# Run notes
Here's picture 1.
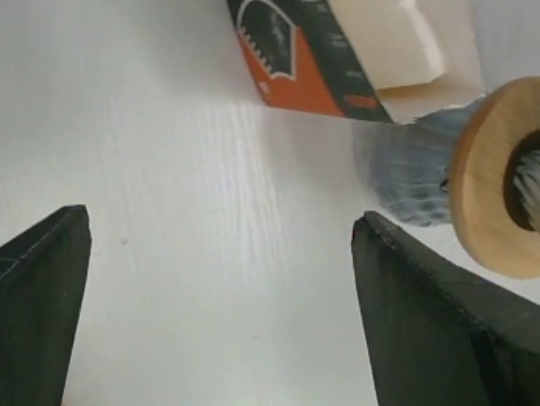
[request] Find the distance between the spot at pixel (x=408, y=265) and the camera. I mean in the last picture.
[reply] ~4.3 inches
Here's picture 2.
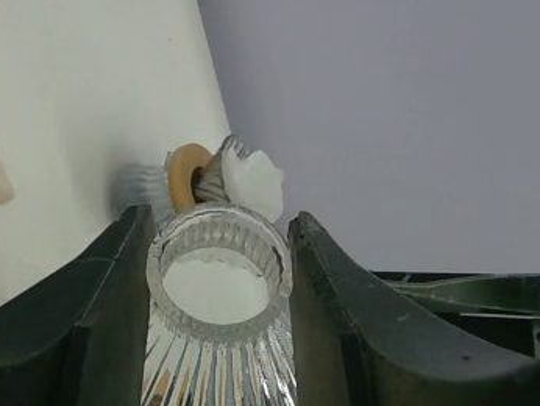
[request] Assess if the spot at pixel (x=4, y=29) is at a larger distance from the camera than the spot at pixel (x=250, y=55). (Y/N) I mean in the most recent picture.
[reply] N
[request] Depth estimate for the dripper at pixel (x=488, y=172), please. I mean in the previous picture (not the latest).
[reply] ~13.7 inches
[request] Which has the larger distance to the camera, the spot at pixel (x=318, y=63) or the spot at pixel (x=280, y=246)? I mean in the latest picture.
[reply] The spot at pixel (x=318, y=63)
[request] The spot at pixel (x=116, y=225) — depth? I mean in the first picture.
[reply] ~14.3 inches
